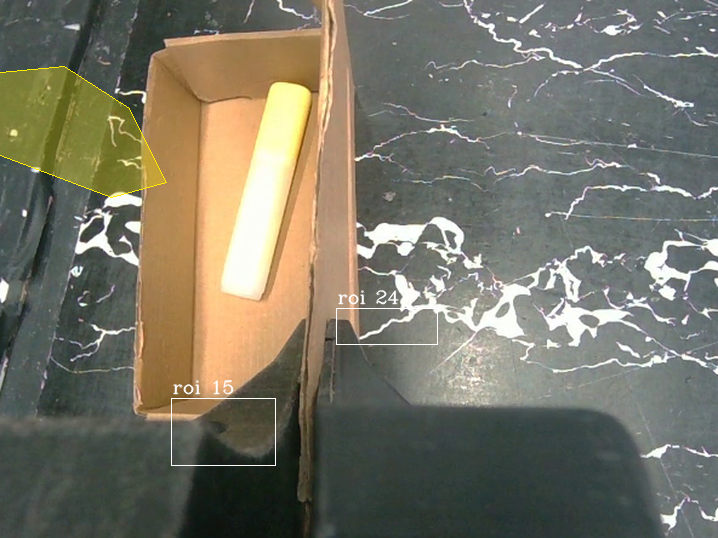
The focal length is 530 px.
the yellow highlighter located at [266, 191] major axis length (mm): 115
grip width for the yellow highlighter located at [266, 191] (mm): 23
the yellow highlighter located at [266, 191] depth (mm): 274
